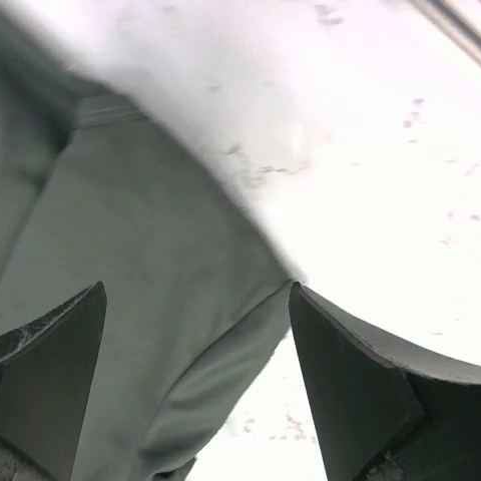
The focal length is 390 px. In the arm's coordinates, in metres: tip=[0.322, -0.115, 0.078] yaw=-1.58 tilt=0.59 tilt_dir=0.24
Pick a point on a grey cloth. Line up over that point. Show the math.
Grey cloth: pixel (32, 187)
Where the gripper would land: (217, 243)
Gap right in the image ≈ -0.104 m
Gap up in the image ≈ 0.029 m
Image right, in the arm's axes = (cos(yaw), sin(yaw)) = (cos(-1.58), sin(-1.58)) = (-0.009, -1.000)
Image up, in the arm's axes = (-sin(yaw), cos(yaw)) = (1.000, -0.009)
Move = gap right * image right + gap up * image up = -0.104 * (-0.009, -1.000) + 0.029 * (1.000, -0.009) = (0.030, 0.104) m
Goal = tip + move = (0.322, -0.115) + (0.030, 0.104) = (0.352, -0.011) m
Length of the move = sqrt(0.030^2 + 0.104^2) = 0.108 m
Lined up before the move (within 0.02 m)? 0.108 >= 0.02, so no
